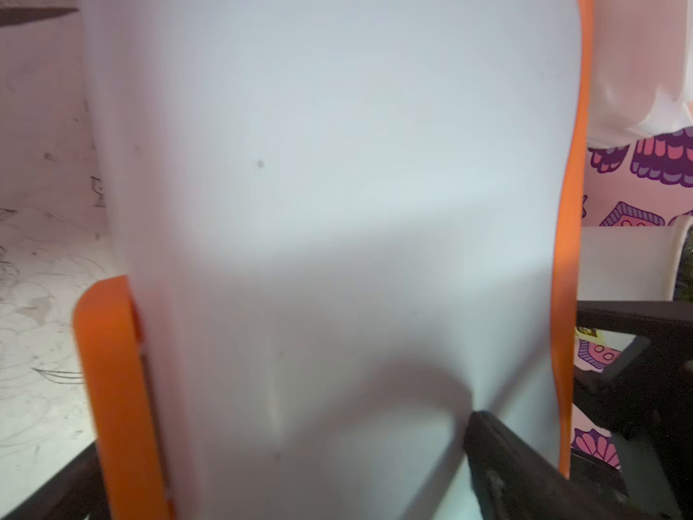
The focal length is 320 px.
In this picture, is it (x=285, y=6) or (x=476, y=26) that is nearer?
(x=285, y=6)

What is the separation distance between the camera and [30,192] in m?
0.13

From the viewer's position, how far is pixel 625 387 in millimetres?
165

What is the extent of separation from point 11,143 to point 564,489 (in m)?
0.22

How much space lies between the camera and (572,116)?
0.10 meters

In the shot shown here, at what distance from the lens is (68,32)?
13.2 cm

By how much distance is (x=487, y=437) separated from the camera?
0.09 meters

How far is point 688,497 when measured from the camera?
0.15m

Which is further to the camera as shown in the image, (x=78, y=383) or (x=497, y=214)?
(x=78, y=383)

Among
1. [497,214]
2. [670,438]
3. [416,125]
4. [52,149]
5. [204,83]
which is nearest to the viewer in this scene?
[204,83]

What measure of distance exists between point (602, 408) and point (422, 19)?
18.8 cm

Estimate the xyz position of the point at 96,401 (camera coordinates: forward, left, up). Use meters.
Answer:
(0.057, 0.048, -0.025)

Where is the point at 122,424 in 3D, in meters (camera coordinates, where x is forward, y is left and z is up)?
(0.059, 0.044, -0.030)

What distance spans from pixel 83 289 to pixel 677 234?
21.25 inches

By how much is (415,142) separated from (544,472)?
74mm

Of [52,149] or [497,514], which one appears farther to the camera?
[52,149]

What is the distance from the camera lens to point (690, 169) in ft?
1.59

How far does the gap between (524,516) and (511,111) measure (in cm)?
9.6

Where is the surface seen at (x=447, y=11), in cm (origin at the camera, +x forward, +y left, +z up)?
(6.4, -1.9, 4.6)

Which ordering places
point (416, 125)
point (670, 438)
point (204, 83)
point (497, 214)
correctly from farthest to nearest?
point (670, 438), point (497, 214), point (416, 125), point (204, 83)

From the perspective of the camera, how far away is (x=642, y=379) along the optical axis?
162mm

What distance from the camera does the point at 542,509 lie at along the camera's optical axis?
76 millimetres

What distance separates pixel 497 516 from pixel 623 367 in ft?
0.38
